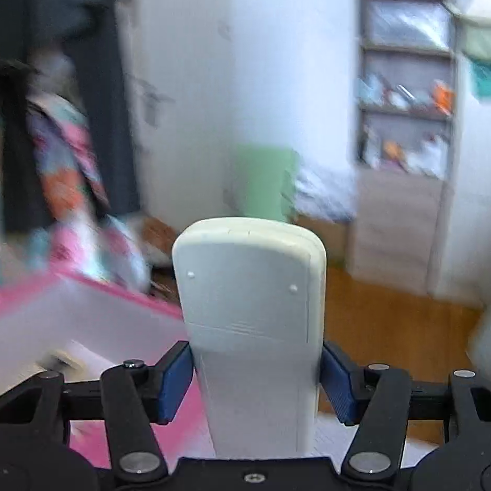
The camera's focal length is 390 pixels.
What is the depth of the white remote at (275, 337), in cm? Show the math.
Real span ≈ 4.3 cm
Opposite edges: (188, 337), (323, 337)
Span in the image = 323 - 188 = 135 px
Depth = focal length · real span / span in the image = 390 · 4.3 / 135 = 12.4 cm
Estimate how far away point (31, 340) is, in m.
0.368
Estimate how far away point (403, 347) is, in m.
1.507
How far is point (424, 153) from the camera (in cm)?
165.7
